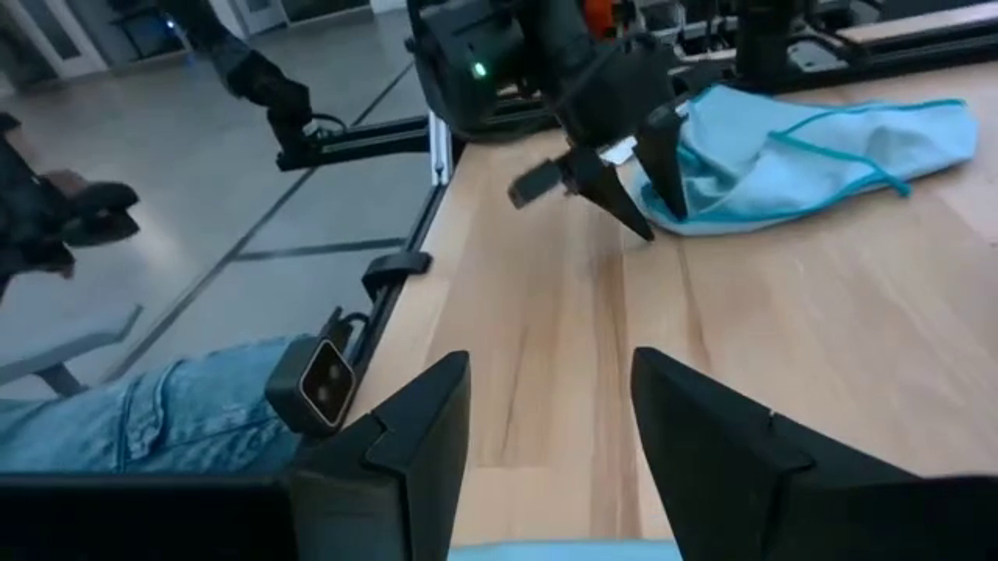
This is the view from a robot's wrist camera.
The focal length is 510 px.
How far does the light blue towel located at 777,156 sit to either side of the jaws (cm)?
right: 22.3
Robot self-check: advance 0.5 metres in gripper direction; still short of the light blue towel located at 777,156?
no
